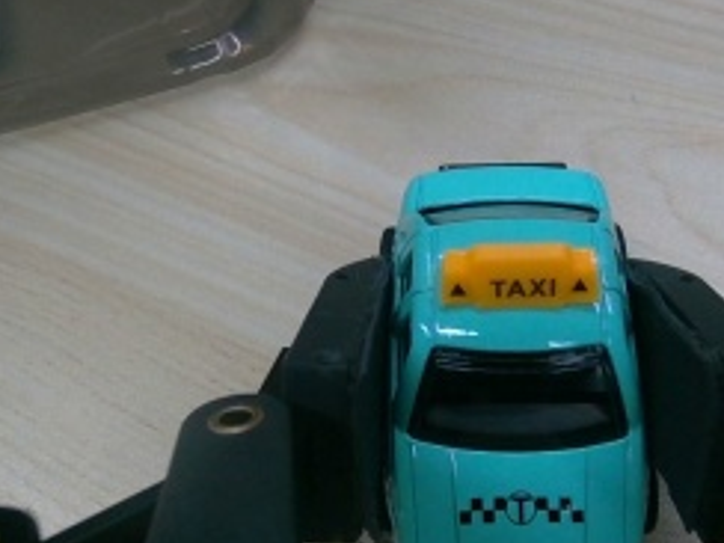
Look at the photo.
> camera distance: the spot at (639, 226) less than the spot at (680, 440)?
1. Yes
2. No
2
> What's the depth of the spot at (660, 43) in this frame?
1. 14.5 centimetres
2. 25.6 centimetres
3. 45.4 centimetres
1
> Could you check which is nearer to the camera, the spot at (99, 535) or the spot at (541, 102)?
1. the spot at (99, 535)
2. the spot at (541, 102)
1
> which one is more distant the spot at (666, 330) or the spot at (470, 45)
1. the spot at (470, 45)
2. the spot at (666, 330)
1
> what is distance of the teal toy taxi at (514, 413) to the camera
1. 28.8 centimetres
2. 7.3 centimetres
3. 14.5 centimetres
2
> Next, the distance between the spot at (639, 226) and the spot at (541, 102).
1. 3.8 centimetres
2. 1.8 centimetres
1
